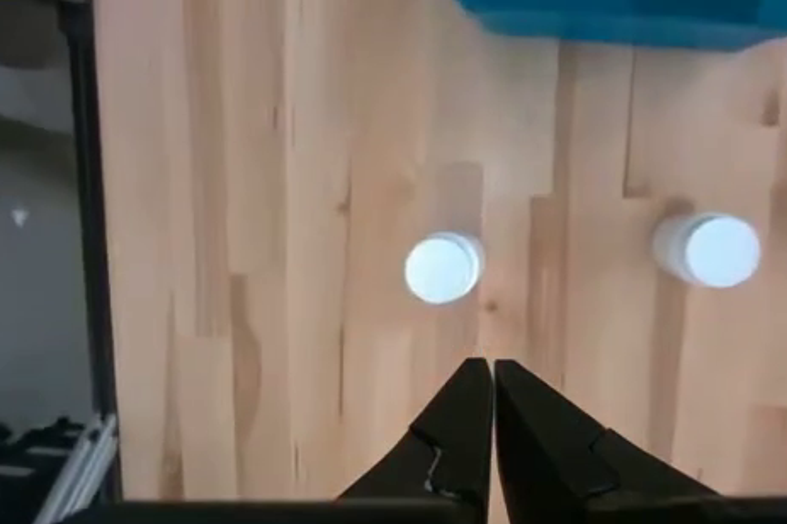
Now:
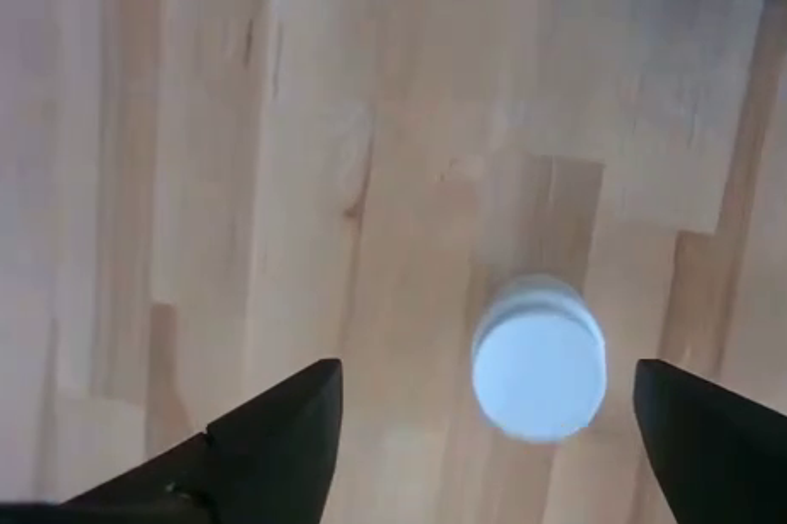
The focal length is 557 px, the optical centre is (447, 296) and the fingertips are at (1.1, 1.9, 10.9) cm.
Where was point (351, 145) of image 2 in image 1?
[338, 168]
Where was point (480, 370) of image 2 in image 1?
[410, 272]
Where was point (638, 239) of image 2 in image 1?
[508, 203]
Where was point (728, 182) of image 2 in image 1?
[554, 165]
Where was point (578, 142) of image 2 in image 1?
[466, 153]
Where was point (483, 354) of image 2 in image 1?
[411, 265]
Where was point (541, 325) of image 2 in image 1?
[438, 247]
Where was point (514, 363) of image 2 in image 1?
[427, 267]
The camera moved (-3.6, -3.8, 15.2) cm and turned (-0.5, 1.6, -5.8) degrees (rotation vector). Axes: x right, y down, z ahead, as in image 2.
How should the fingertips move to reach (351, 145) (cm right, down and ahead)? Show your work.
Match in image 1: (338, 168)
Lens distortion: small, but the shift is too small to rely on once the turn is undone
Estimated depth ~ 21.5 cm
Right of the camera = (x - centre x) * depth / focal length = (351 - 447) * 21.5 / 557 = -3.7 cm
Down from the camera = (y - centre y) * depth / focal length = (145 - 296) * 21.5 / 557 = -5.8 cm
From the fingertips = (right, down, depth) - fingertips = (-3.7, -5.8, 21.5) - (1.1, 1.9, 10.9) = (-4.8, -7.7, 10.6) cm
Would closing now pinch that exact spot? no
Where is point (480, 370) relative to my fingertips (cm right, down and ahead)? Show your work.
Match in image 1: (410, 272)
Lens distortion: small
With the camera's turn undone = (410, 272) rotated by (0.5, -1.6, 5.8) degrees = (397, 263)
Parallax in y = 263 - 370 = -107 px
Pixels from centre = 263 - 296 = -33 px
Depth = (focal length * move down - pixels from centre * move ahead) / parallax = (557 * (-3.8) - (-33) * 15.2) / (-107) = (-2116.6 - (-501.6)) / (-107) = -1615 / (-107) = 15.1 cm
Right of the camera = (x - centre x) * depth / focal length = (480 - 447) * 15.1 / 557 = 0.9 cm
Down from the camera = (y - centre y) * depth / focal length = (370 - 296) * 15.1 / 557 = 2.0 cm
From the fingertips = (right, down, depth) - fingertips = (0.9, 2.0, 15.1) - (1.1, 1.9, 10.9) = (-0.2, 0.1, 4.2) cm
Would closing now pinch that exact spot? no
